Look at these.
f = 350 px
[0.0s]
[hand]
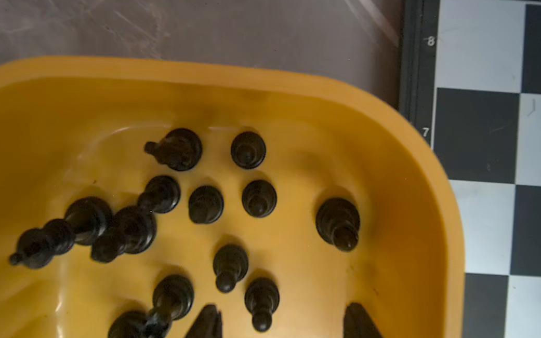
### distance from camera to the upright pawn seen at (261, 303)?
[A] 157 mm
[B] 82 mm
A

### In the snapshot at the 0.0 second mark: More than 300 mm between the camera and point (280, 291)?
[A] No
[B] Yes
A

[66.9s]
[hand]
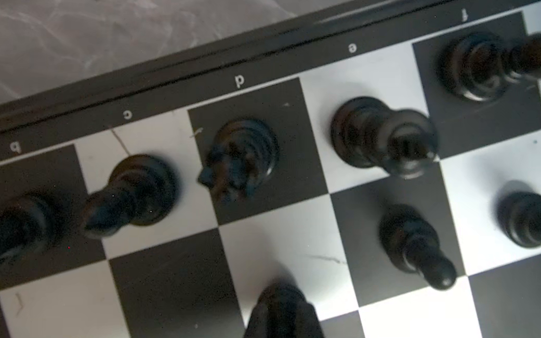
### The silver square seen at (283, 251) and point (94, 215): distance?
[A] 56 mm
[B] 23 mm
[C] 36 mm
A

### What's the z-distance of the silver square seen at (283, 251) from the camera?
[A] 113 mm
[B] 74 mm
A

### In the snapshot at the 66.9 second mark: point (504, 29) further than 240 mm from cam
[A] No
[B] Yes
A

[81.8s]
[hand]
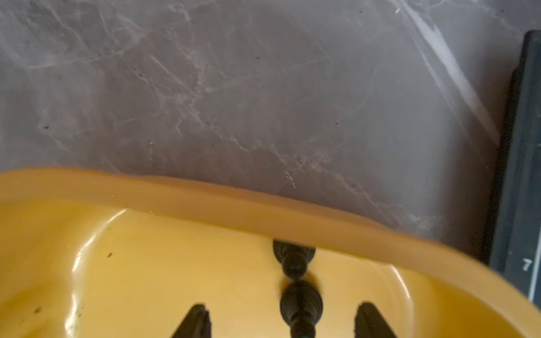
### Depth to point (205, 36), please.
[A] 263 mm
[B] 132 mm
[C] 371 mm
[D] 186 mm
B

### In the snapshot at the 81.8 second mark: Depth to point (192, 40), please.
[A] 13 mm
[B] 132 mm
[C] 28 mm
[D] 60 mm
B

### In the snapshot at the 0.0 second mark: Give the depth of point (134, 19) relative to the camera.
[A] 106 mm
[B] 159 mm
B

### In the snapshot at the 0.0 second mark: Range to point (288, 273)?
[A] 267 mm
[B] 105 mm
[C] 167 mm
C

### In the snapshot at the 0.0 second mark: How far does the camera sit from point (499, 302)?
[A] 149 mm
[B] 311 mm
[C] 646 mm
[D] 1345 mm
A

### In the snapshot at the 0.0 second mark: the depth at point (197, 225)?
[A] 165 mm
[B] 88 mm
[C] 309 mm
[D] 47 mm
A

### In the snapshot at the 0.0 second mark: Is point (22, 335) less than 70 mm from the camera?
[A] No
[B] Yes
A

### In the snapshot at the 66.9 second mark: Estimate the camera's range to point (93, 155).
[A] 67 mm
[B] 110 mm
B

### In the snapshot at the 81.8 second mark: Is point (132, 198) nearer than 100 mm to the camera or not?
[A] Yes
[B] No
A

